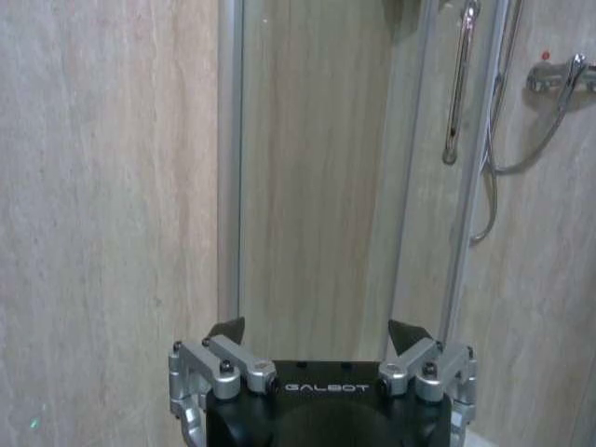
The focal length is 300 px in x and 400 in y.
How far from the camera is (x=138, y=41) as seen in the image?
45.4 cm

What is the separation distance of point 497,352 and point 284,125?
0.926 metres

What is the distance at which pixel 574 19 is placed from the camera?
2.802ft

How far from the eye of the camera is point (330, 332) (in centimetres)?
102.9

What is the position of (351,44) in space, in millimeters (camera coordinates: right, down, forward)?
(144, -411, 886)

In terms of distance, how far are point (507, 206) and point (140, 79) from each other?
1055 mm

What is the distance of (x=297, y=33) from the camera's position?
0.641 m

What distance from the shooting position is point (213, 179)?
59.9cm

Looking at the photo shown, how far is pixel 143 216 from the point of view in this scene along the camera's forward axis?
0.505 metres

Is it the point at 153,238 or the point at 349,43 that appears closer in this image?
the point at 153,238

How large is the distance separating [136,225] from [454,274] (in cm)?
50.1

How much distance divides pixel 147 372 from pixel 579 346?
3.843 feet

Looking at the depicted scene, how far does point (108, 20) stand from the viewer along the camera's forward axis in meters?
0.421

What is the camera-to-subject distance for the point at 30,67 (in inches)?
14.44

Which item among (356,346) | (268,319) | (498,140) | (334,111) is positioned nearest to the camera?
(268,319)

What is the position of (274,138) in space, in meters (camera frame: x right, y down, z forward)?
(-0.063, -0.152, 0.668)

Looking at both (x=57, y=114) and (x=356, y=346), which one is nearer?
(x=57, y=114)

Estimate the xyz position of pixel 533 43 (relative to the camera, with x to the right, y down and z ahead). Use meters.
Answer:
(0.700, -0.425, 0.906)

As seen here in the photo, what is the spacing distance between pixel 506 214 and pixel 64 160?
44.92 inches

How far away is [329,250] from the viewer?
94.8 cm

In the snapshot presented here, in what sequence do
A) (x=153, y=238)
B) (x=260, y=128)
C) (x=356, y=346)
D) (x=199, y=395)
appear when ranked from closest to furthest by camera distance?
(x=199, y=395) < (x=153, y=238) < (x=260, y=128) < (x=356, y=346)

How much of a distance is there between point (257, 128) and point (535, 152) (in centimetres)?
87.0

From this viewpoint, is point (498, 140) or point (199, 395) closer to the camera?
point (199, 395)
